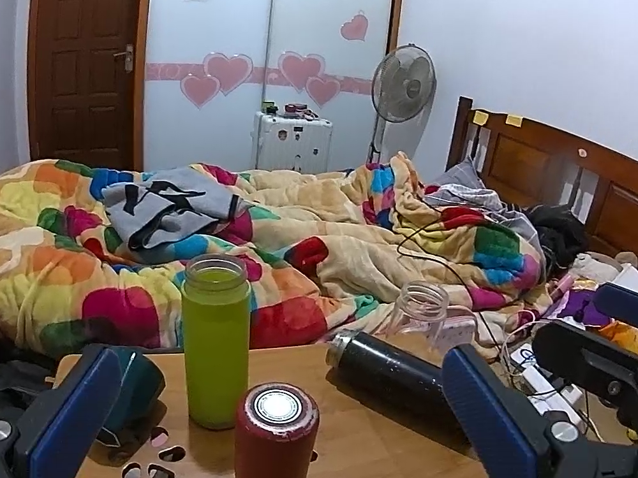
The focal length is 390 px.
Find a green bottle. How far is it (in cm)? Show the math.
Location: (217, 343)
Opposite edges: (182, 342), (249, 342)
Span in the image = 249 - 182 = 67 px
Real span ~ 6.0 cm
Distance = focal length * real span / span in the image = 390 * 6.0 / 67 = 34.9 cm
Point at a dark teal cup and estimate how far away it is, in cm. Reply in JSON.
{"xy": [135, 389], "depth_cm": 34.7}
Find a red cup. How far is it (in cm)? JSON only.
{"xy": [276, 446], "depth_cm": 24.1}
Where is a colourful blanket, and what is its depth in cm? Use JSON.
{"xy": [219, 232], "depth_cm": 93.0}
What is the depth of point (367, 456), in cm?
36.0
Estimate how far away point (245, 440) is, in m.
0.249
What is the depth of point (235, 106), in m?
2.218
